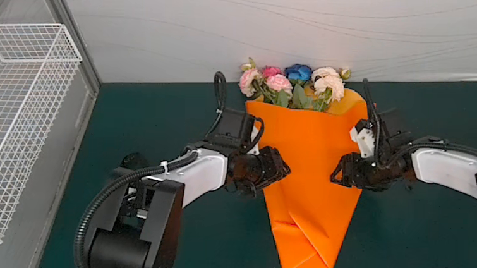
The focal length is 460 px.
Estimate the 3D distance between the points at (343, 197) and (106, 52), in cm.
71.2
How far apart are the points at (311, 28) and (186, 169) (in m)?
0.62
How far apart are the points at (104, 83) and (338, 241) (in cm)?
75.8
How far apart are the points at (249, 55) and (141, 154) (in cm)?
37.2
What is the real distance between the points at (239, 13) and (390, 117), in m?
0.46
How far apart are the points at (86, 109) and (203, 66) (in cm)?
33.3
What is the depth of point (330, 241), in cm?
93.7
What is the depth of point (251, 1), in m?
1.09
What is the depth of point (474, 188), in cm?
59.4
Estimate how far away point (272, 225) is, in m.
0.96
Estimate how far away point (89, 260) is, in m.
0.53
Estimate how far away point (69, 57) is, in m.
0.79
